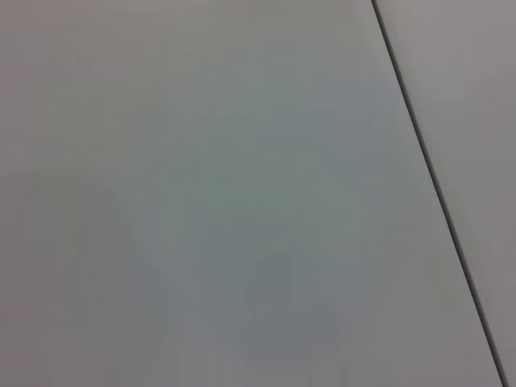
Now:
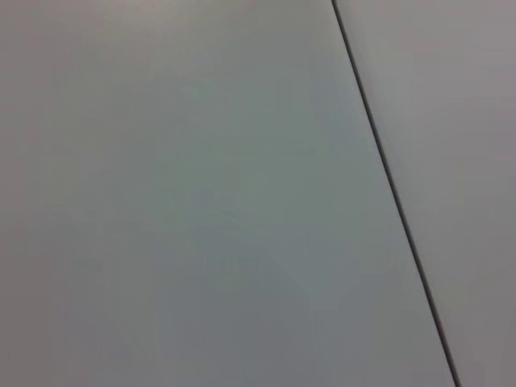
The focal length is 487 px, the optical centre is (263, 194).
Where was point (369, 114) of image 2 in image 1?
[390, 48]
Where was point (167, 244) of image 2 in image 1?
[184, 183]
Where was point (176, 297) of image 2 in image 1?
[195, 235]
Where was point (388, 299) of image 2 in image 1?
[410, 235]
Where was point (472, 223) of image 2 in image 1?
[496, 158]
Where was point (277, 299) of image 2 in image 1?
[298, 236]
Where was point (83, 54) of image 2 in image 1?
out of view
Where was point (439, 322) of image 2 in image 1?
[462, 257]
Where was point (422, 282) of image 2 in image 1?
[445, 218]
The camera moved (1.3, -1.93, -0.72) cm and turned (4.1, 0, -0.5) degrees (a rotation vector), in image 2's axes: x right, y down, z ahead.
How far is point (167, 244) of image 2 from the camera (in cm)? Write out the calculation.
Match in image 1: (184, 183)
Lens distortion: small
Corrected for the turn = (184, 183) rotated by (-4.1, 0, 0.5) degrees = (184, 217)
Disparity in y = 217 - 244 = -27 px
Pixels from centre = 217 - 194 = 23 px
Depth = (focal length * move down - pixels from centre * move ahead) / disparity = (487 * (-1.93) - 23 * (-0.72)) / (-27) = (-939.91 - (-16.56)) / (-27) = -923.35 / (-27) = 34.2 cm
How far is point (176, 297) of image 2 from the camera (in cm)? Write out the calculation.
Match in image 1: (195, 235)
Lens distortion: small
Corrected for the turn = (195, 235) rotated by (-4.1, 0, 0.5) degrees = (194, 270)
Disparity in y = 270 - 297 = -27 px
Pixels from centre = 270 - 194 = 76 px
Depth = (focal length * move down - pixels from centre * move ahead) / disparity = (487 * (-1.93) - 76 * (-0.72)) / (-27) = (-939.91 - (-54.72)) / (-27) = -885.19 / (-27) = 32.8 cm
